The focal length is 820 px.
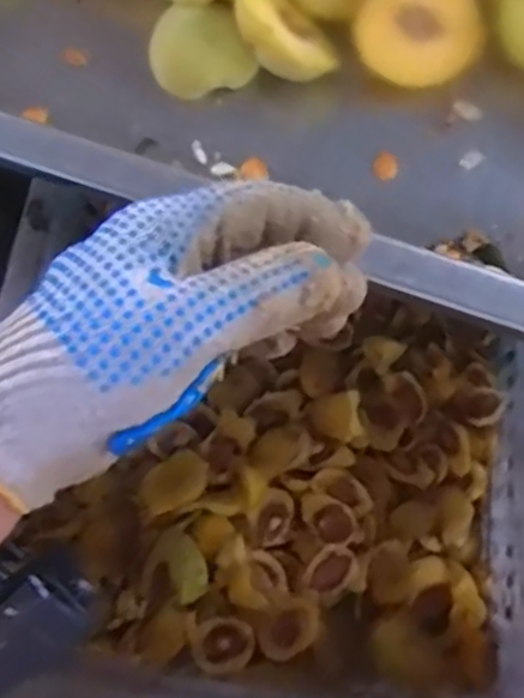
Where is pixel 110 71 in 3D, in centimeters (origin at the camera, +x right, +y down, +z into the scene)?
(-8.3, -15.1, 43.4)

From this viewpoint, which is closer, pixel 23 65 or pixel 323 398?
pixel 23 65

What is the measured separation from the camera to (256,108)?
429 mm

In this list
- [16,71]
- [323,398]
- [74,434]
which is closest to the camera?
[74,434]

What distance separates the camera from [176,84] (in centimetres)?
42.1

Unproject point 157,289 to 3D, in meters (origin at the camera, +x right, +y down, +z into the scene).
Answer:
(-0.032, -0.020, 0.260)

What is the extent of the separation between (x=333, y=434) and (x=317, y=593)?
3.78 inches

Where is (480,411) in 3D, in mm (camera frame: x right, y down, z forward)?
(157, 42, 600)

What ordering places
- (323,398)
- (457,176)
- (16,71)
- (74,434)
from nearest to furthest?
(74,434), (457,176), (16,71), (323,398)

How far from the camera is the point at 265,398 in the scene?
0.602 meters

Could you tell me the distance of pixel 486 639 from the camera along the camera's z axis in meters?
0.580

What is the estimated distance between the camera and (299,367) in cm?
60.6

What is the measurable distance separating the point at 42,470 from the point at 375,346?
1.173 feet

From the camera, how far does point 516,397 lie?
0.562 meters

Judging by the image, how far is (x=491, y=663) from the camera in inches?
22.48

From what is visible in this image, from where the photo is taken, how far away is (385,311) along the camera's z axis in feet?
2.044

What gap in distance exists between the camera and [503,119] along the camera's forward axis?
41.1 centimetres

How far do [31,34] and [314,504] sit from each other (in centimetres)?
34.7

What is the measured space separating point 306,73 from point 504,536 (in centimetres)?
33.5

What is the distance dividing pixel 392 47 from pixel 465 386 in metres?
0.283

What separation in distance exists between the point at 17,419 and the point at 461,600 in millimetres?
413

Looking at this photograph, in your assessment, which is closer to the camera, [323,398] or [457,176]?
[457,176]
